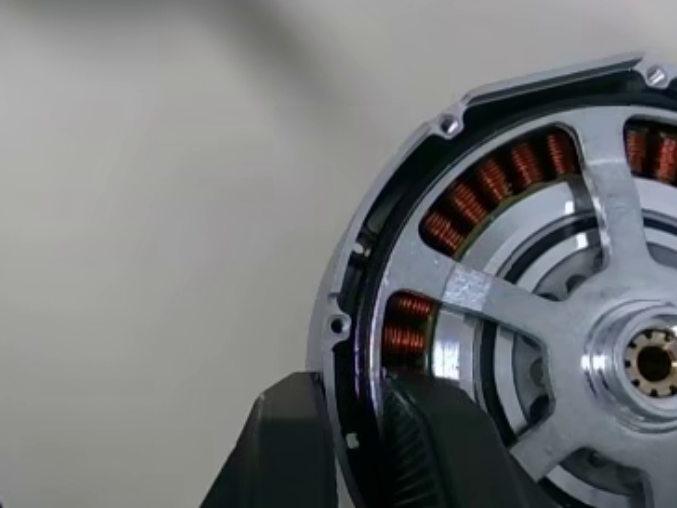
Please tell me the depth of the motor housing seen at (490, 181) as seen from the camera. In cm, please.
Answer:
10.0 centimeters
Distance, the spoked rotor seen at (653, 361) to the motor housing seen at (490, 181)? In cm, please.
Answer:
3.0 centimeters
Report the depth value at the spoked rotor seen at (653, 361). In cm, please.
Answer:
9.1 centimeters
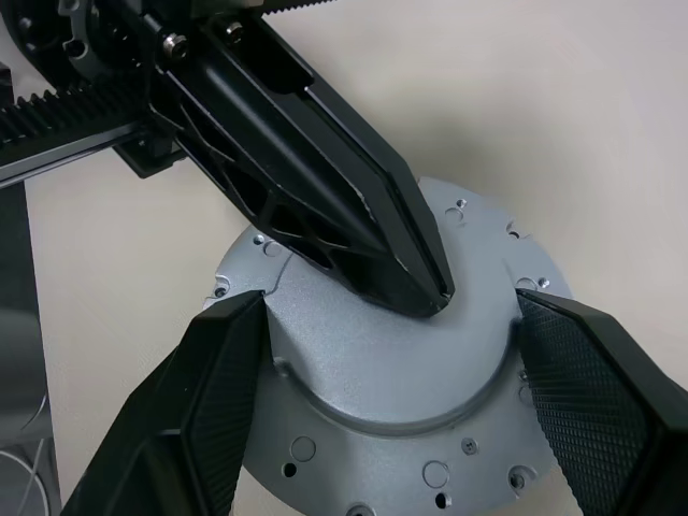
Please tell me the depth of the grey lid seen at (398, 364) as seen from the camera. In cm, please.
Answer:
8.9 centimeters
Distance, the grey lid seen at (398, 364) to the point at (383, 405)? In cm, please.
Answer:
0.9 centimeters
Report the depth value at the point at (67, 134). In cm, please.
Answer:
8.5 centimeters
